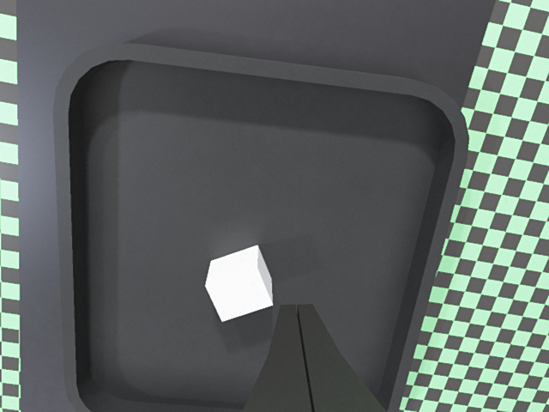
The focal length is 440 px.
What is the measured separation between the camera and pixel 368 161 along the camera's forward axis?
262 mm

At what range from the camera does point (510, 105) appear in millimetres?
257

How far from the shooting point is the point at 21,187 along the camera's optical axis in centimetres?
26.4

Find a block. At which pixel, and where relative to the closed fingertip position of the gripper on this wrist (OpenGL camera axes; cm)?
(239, 283), offset (-2.7, -1.0, -11.0)

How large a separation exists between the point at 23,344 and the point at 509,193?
331 millimetres

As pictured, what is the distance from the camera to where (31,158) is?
25.8 centimetres

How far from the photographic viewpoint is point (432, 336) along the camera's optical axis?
309 millimetres

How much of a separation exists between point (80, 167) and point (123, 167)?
23 mm

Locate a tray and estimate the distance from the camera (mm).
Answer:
[232, 188], 265 mm

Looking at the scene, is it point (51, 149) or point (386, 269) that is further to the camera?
point (386, 269)

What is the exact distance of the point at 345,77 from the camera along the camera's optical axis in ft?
0.739

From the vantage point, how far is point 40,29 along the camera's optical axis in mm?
236

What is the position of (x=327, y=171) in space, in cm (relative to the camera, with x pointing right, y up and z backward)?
(3.1, 2.1, -26.3)

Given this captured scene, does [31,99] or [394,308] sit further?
[394,308]

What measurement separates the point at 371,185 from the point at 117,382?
0.720 feet

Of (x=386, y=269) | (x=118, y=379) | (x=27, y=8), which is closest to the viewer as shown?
(x=27, y=8)

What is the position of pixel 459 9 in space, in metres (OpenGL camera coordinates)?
(0.099, 0.105, -0.238)

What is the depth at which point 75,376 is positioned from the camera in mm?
282

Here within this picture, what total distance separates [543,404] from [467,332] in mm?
93
